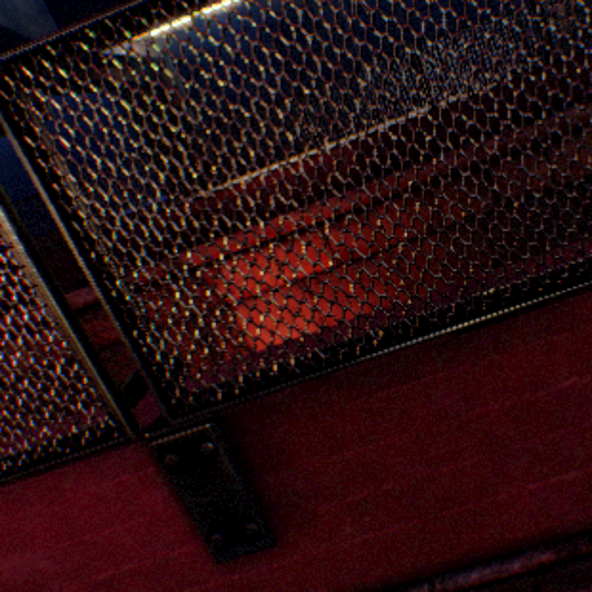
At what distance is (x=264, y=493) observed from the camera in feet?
7.91

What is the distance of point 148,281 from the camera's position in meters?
13.9

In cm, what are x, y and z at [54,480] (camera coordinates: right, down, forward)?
(-87, 69, 255)

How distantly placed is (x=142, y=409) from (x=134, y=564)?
60 cm

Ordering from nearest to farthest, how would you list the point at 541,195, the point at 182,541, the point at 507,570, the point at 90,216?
the point at 541,195 < the point at 90,216 < the point at 507,570 < the point at 182,541

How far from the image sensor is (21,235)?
2.00 meters

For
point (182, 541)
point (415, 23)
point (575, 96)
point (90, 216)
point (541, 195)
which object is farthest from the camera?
point (415, 23)

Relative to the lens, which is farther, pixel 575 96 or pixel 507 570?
pixel 575 96

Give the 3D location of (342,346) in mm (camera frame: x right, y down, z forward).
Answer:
(166, 161, 1961)

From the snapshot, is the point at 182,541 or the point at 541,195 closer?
the point at 541,195

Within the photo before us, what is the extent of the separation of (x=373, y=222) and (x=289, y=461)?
10664 mm

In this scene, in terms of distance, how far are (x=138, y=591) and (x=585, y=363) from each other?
6.55ft

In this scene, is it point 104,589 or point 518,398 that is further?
point 104,589

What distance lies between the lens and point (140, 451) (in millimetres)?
2439

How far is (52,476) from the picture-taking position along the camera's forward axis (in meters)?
2.54

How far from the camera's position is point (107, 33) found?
69.9 inches

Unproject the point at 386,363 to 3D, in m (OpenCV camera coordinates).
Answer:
(0.33, 0.24, 2.14)

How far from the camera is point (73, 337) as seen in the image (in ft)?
6.76

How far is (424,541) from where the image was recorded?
7.76 ft

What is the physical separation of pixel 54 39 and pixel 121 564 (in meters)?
1.96

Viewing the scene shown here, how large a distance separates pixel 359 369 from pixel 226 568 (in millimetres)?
1038

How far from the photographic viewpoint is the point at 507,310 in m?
1.77

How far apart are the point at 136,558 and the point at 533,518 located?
5.16 ft
